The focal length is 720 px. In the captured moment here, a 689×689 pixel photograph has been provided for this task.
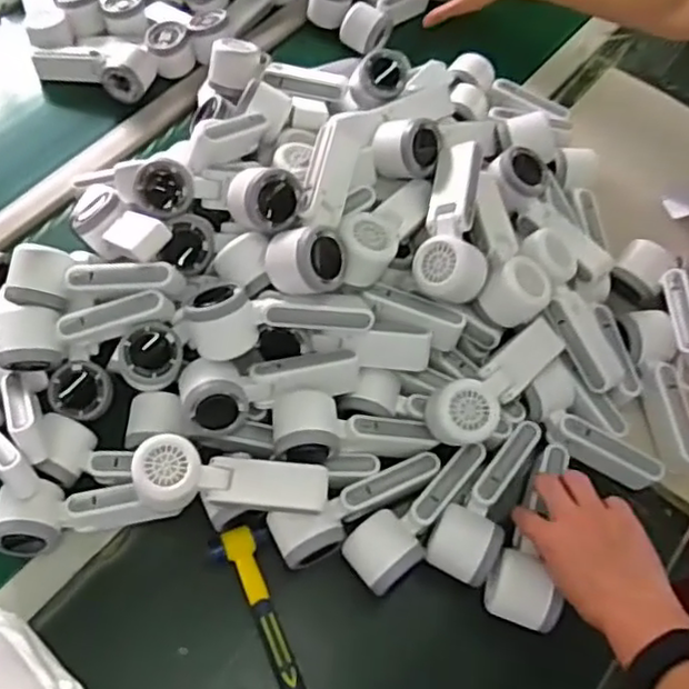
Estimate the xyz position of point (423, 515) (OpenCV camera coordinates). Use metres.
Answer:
(0.069, 0.153, 0.660)

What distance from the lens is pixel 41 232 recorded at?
0.814m

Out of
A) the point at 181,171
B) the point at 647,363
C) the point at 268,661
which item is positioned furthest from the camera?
the point at 647,363

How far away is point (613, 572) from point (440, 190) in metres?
0.373

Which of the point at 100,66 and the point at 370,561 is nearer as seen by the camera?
the point at 370,561

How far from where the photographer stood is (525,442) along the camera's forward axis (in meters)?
0.709

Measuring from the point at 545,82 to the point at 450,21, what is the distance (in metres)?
0.160

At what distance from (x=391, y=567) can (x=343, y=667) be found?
0.096 meters

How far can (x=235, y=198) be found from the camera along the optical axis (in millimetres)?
664

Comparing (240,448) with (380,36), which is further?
(380,36)

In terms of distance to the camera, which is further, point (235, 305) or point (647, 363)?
point (647, 363)

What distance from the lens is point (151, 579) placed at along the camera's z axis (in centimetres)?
63.7

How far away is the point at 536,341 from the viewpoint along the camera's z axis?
709mm

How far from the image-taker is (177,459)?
602 mm

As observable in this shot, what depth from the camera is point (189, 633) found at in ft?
2.052

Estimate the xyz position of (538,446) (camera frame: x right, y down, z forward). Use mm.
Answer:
(190, 101, 743)

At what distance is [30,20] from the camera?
91.8 centimetres

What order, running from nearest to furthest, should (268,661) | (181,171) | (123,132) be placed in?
(268,661)
(181,171)
(123,132)

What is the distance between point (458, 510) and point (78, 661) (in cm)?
35.5

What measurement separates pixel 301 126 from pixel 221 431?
0.355 m

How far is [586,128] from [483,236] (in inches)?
15.68

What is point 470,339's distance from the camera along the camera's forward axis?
0.747 m

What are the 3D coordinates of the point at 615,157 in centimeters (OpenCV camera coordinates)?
(34.9, -24.5, 97.7)
